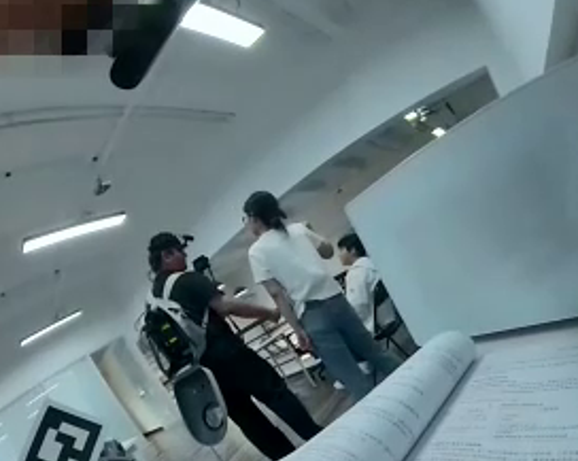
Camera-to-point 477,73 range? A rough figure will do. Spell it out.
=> Two hundred thirty-six centimetres.
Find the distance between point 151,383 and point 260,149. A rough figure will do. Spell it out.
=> Three hundred eighty-three centimetres.
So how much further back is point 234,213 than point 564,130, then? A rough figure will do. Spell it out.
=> Three hundred sixty-nine centimetres.
